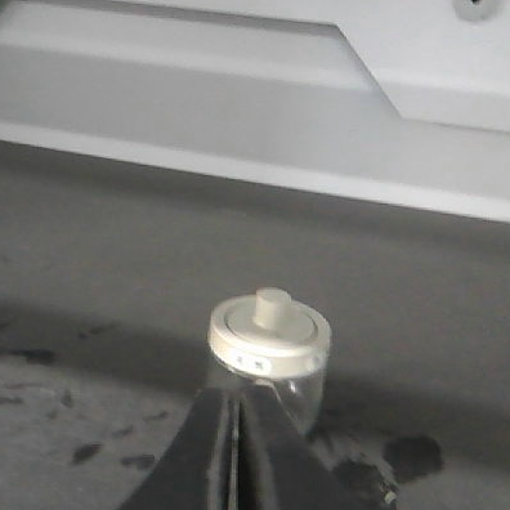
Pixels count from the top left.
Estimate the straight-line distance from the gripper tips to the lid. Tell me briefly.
Estimated at 11.3 in.
